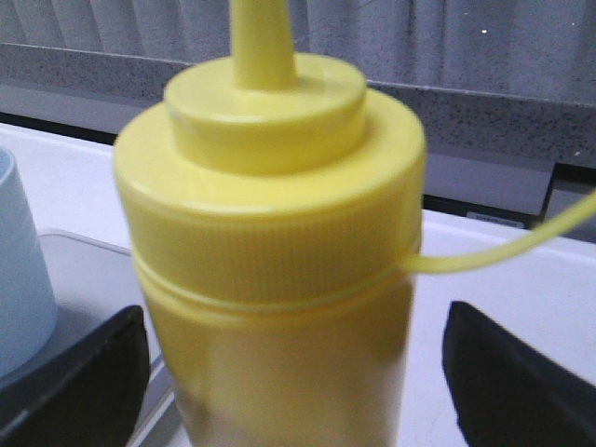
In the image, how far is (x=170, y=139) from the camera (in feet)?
0.279

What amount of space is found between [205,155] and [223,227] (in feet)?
0.046

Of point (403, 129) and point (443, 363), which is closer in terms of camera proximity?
point (403, 129)

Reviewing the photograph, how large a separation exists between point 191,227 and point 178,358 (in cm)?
3.6

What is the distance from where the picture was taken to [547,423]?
7.6 cm

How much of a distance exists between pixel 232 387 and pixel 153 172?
0.043 meters

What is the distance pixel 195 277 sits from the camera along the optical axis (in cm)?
7.7

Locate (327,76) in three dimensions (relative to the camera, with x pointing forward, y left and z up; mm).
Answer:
(87, -6, 26)

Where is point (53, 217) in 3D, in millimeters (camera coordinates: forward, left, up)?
(378, 198, -4)

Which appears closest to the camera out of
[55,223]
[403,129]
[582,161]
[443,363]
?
[403,129]

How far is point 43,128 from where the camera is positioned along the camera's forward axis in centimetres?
53.4

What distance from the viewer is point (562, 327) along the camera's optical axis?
254 mm

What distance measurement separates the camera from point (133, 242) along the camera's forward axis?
0.087 meters

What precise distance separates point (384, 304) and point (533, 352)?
0.031 m

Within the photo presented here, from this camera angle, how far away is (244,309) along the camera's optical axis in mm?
77

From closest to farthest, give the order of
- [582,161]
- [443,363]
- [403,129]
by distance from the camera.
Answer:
[403,129]
[443,363]
[582,161]

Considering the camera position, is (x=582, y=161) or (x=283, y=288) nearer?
(x=283, y=288)

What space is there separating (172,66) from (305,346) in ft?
1.175

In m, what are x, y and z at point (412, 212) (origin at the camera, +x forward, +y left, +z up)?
(0.092, -0.023, 0.000)

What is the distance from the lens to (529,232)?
0.319m

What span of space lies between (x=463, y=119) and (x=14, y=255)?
0.263 metres

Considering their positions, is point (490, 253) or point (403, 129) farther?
point (490, 253)

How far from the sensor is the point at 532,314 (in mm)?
263
